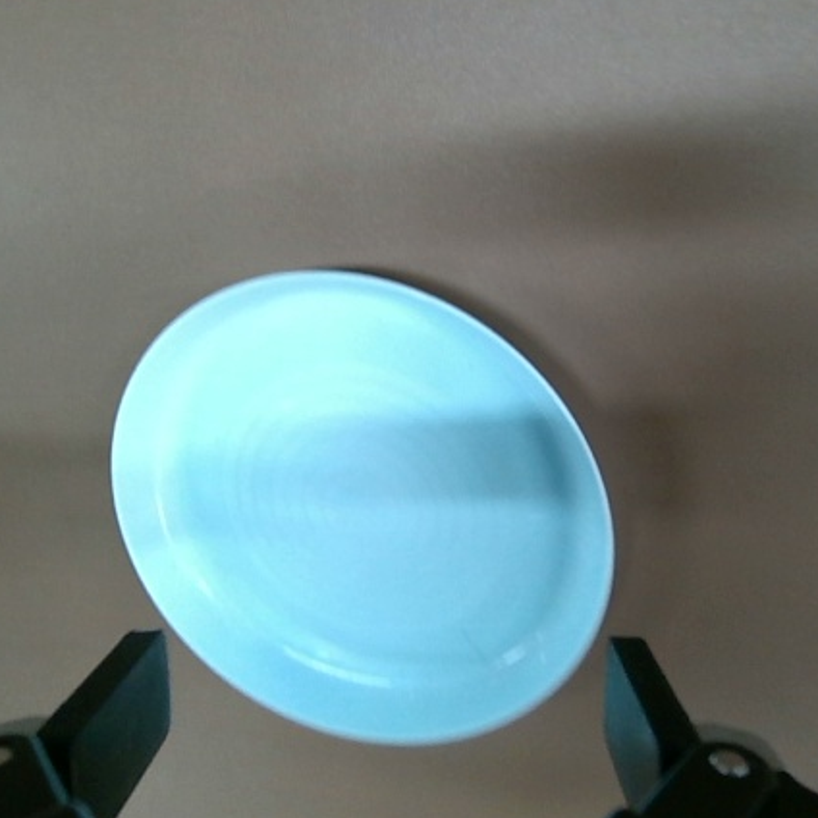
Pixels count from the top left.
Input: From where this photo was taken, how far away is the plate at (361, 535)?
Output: Approximately 28.3 centimetres.
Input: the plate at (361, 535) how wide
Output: My estimate is 18.8 centimetres.
